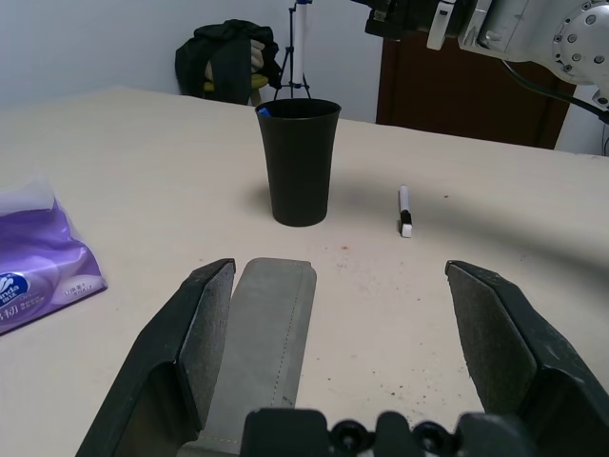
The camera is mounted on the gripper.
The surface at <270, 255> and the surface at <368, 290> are 9.8 cm apart.
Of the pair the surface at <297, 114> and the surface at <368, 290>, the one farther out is the surface at <297, 114>.
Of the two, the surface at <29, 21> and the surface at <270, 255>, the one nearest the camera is the surface at <270, 255>.
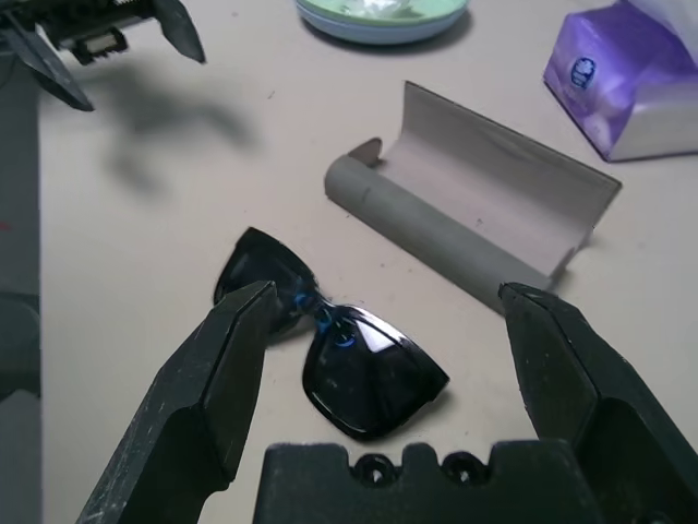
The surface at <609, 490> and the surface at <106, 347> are 22.7 cm apart.
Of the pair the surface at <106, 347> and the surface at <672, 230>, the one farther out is the surface at <672, 230>.
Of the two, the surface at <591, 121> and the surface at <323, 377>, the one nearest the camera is the surface at <323, 377>.
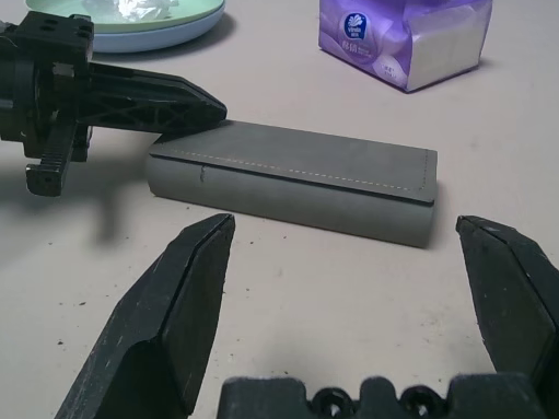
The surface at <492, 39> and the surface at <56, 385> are 47.5 cm apart.
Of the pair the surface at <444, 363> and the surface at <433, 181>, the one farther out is the surface at <433, 181>.
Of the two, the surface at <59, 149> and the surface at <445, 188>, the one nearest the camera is the surface at <59, 149>.
